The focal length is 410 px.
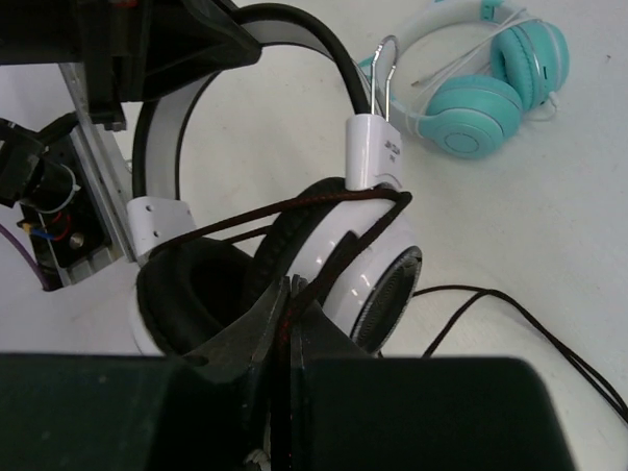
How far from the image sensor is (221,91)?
0.519 meters

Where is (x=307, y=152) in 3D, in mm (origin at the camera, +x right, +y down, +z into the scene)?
(-7, -96, 474)

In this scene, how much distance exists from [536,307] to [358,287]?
0.297m

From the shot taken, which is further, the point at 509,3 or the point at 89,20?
the point at 509,3

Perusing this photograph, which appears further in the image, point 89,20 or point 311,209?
point 311,209

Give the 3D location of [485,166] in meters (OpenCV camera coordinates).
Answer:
(0.182, -0.073, 0.433)

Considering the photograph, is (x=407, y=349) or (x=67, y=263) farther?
(x=67, y=263)

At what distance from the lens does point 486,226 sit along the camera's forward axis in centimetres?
41.6

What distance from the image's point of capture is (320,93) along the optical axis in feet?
1.613

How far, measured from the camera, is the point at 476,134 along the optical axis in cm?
38.0

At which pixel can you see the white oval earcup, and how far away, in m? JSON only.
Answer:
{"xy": [375, 259], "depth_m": 0.172}

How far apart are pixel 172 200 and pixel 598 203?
0.399 m

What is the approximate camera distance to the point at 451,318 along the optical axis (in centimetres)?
40.0

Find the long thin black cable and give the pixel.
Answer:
(328,200)

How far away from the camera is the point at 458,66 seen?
1.337ft

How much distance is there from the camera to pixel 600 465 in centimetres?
34.8

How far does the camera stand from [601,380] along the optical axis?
0.362m

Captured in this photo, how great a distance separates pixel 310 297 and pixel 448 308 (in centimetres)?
31.9

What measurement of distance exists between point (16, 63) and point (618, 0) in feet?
1.874
